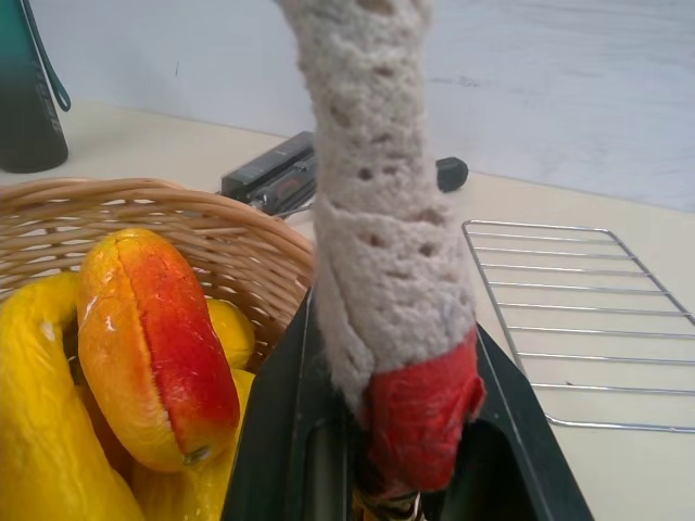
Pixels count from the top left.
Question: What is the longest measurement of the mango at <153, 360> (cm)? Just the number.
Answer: 9.0

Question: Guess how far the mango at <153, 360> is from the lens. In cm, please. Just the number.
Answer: 13.8

